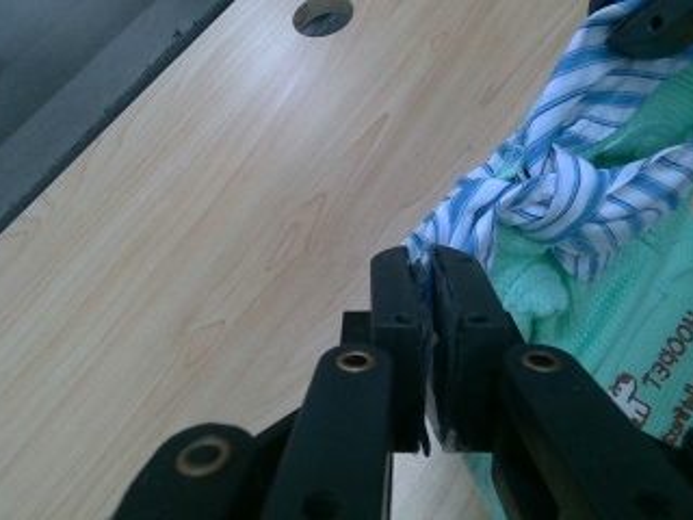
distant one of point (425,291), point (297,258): point (297,258)
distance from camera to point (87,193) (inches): 13
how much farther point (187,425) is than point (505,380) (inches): 7
